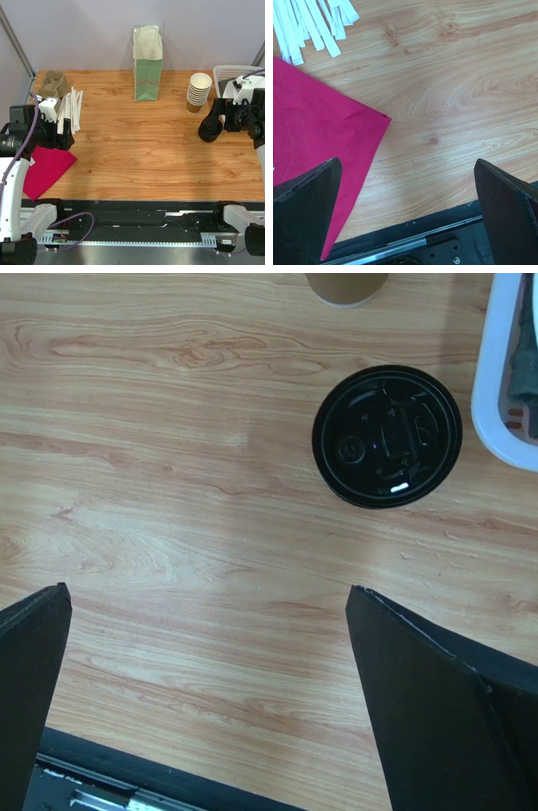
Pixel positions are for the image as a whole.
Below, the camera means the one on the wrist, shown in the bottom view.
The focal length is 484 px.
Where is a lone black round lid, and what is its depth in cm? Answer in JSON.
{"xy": [387, 436], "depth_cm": 32.2}
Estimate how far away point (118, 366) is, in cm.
44.3
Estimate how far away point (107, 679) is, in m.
0.44
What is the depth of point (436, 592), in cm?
37.4
